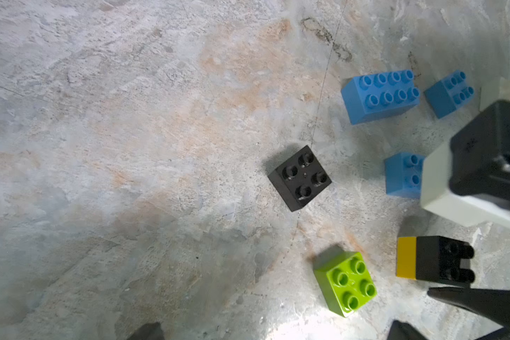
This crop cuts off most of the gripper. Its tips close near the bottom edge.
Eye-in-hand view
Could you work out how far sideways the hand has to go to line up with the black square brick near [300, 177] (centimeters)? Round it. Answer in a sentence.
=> To line the gripper up with the black square brick near [300, 177], it needs to move 2 cm to the right.
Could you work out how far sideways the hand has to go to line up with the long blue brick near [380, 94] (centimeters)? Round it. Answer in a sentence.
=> To line the gripper up with the long blue brick near [380, 94], it needs to move 9 cm to the right.
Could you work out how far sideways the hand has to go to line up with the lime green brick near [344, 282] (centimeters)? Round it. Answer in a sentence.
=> To line the gripper up with the lime green brick near [344, 282], it needs to move 5 cm to the right.
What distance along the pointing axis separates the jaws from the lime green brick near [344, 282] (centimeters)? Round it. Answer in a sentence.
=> Only counting the approach direction, the lime green brick near [344, 282] is forward of the fingertip plane by 6 cm.
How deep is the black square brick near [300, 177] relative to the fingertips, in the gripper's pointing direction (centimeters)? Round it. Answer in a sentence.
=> Ignoring sideways offset, the black square brick near [300, 177] is ahead of the fingertips along the tool axis by 9 cm.
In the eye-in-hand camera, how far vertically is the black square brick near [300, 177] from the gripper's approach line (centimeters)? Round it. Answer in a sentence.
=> Measured in the wrist cam image, the black square brick near [300, 177]'s vertical distance from the end effector's aim line is 3 cm up.
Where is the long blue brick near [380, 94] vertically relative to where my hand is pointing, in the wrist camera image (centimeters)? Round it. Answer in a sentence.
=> The gripper's vertical error to the long blue brick near [380, 94], expressed in its own frame, is 7 cm up.
